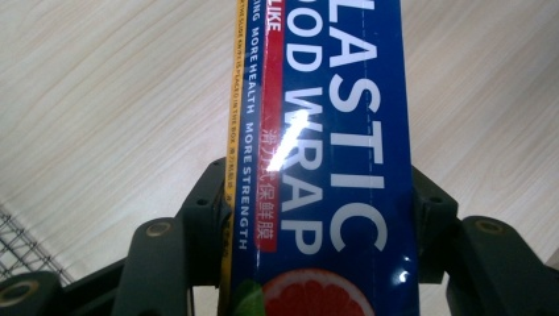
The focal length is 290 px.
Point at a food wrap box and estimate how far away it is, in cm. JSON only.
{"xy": [321, 258], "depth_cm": 7.0}
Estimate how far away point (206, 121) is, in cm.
21.6
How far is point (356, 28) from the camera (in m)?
0.09
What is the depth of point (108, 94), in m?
0.21
